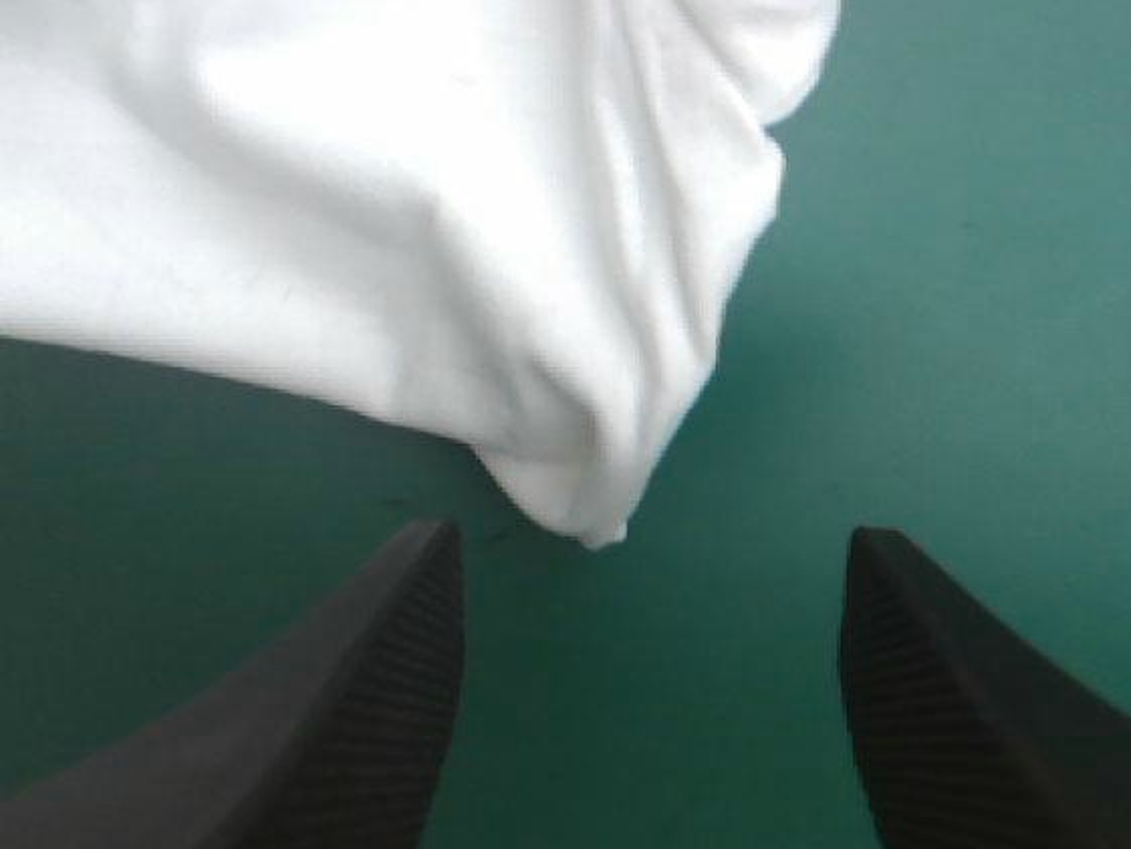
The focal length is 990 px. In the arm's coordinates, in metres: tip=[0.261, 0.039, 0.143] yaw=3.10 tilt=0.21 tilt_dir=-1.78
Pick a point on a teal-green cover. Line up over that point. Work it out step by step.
Teal-green cover: at (1011, 200)
Going straight down, the gripper lands at: (641, 489)
Offset right in the picture ~ 0.067 m
Offset up in the picture ~ 0.048 m
Picture right, in the arm's axes = (cos(yaw), sin(yaw)) = (cos(3.10), sin(3.10)) = (-0.999, 0.042)
Picture up, in the arm's axes = (-sin(yaw), cos(yaw)) = (-0.042, -0.999)
Move = offset right * picture right + offset up * picture up = 0.067 * (-0.999, 0.042) + 0.048 * (-0.042, -0.999) = (-0.069, -0.045) m
Target = tip + move = (0.261, 0.039) + (-0.069, -0.045) = (0.192, -0.006) m
Distance to move = sqrt((-0.069)**2 + (-0.045)**2) = 0.082 m
Already lined up (within 0.02 m)? 0.082 >= 0.02, so no
